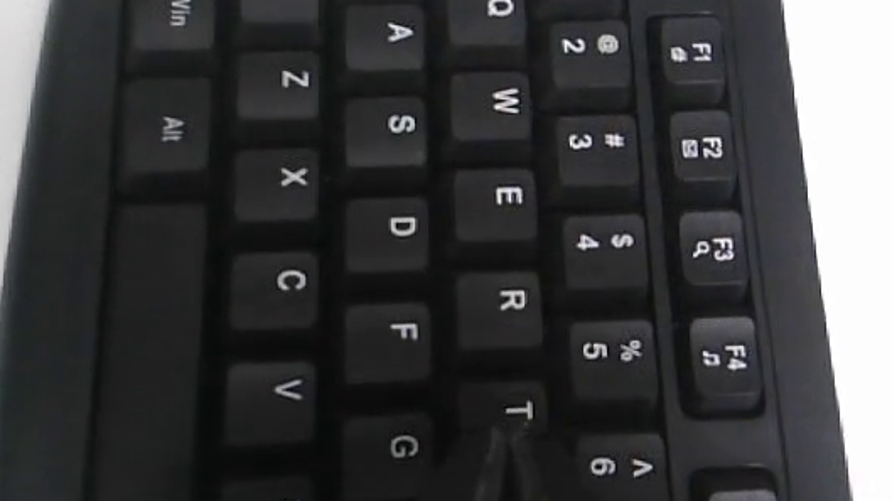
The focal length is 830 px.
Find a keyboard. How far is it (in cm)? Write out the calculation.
Pixel: (375, 194)
Edge pixels: (0, 330), (825, 330)
Apparent size = 825 − 0 = 825 px
Actual size ≈ 14.6 cm
Distance from the camera = focal length × actual size ÷ apparent size = 830 × 14.6 ÷ 825 = 14.7 cm
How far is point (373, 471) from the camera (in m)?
0.138
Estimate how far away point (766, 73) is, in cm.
16.2
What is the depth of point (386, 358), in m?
0.142
